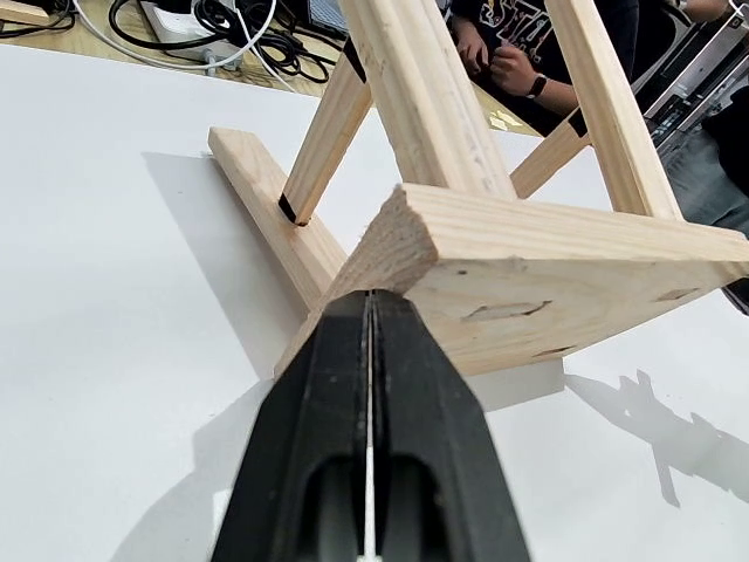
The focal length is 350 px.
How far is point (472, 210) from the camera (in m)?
0.096
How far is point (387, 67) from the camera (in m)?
0.126
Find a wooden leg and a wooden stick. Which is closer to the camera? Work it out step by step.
Wooden leg: at (563, 145), depth: about 21.3 cm
Wooden stick: at (638, 186), depth: about 17.2 cm
Depths: 17.2 < 21.3
Answer: wooden stick
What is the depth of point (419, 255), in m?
0.088
